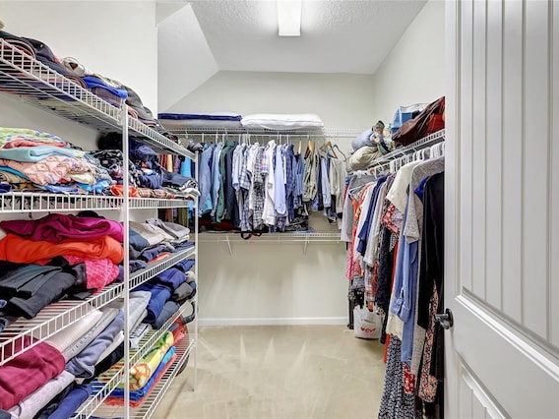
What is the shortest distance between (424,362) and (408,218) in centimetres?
53

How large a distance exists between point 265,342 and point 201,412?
0.96m

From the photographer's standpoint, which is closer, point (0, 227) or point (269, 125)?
point (0, 227)

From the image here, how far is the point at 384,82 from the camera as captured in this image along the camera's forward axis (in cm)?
286

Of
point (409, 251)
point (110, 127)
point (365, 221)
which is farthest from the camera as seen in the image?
point (365, 221)

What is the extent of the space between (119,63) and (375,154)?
1.81m

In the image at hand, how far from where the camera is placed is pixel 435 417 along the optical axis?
1.11 meters

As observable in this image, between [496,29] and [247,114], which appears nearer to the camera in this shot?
[496,29]

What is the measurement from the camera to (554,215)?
1.69ft

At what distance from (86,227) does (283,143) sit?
7.50 feet

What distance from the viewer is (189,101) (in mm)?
3169

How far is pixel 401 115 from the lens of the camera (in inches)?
72.5

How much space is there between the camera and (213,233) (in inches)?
118

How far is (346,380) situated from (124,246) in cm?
173

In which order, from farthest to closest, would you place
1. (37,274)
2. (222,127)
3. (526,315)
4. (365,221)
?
(222,127) → (365,221) → (37,274) → (526,315)

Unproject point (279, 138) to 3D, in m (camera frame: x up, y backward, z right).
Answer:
(0.72, -3.10, 0.01)

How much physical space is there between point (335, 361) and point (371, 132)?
1.84m

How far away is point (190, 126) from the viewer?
2.92 m

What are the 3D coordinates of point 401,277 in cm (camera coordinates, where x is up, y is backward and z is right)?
(-28, -125, 51)

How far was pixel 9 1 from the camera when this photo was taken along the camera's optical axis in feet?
3.55

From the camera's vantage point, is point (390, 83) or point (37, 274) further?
point (390, 83)

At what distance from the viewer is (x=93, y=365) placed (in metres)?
1.04

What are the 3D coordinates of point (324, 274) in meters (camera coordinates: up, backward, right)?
(-0.68, -3.19, 0.47)
